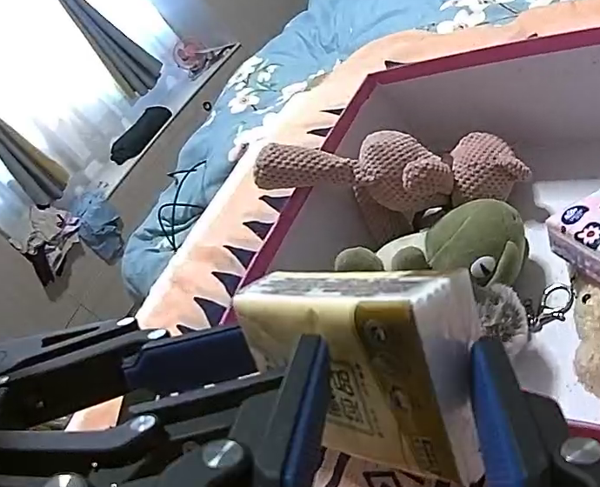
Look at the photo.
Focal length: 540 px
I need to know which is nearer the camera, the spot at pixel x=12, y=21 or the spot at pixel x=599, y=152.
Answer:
spot at pixel x=599, y=152
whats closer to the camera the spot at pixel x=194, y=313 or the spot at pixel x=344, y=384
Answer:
spot at pixel x=344, y=384
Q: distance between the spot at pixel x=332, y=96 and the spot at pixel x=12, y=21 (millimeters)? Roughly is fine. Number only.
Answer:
2250
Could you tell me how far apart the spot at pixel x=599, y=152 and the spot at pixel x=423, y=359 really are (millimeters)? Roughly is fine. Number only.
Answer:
316
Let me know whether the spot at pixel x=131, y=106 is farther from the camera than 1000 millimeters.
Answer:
Yes.
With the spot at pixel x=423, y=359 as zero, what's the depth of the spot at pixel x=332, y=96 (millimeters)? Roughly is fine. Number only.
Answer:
613
